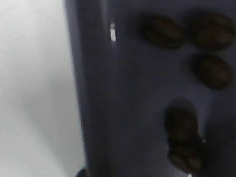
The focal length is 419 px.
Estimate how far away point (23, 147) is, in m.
0.114
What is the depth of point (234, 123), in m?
0.109
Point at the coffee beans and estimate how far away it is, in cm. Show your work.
Position in the image: (210, 33)
Endpoints: (188, 26), (235, 37)
Span in the image = √((235 − 188)² + (37 − 26)²) = 48 px
Actual span ≈ 1.1 cm
Depth = focal length × actual span / span in the image = 419 × 1.1 / 48 = 9.6 cm
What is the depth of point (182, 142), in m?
0.109
